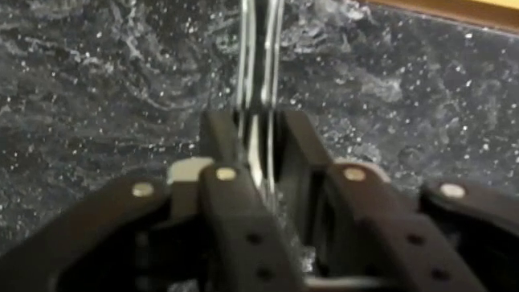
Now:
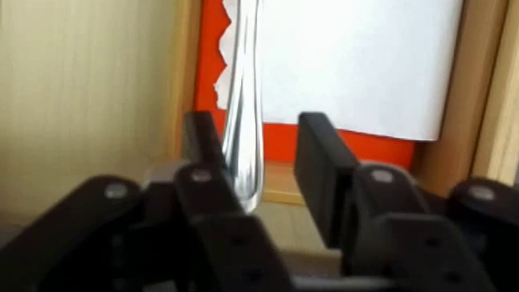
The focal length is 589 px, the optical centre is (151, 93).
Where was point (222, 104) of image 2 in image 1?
out of view
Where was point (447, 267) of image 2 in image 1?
on the gripper
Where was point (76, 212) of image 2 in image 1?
on the gripper
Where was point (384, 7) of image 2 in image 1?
out of view
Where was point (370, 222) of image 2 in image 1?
on the gripper
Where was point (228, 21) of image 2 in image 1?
out of view
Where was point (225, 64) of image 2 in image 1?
out of view
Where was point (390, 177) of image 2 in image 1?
on the gripper
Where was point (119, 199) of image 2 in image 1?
on the gripper
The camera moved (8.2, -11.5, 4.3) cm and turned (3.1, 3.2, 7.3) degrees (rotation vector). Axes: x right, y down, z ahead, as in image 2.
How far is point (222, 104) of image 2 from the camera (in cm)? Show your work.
Match in image 1: out of view, so can't triangulate
Depth by eye ≈ 35.1 cm
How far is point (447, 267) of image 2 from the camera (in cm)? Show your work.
Match in image 1: it moves with the camera, so can't triangulate
Depth by eye ≈ 9.1 cm
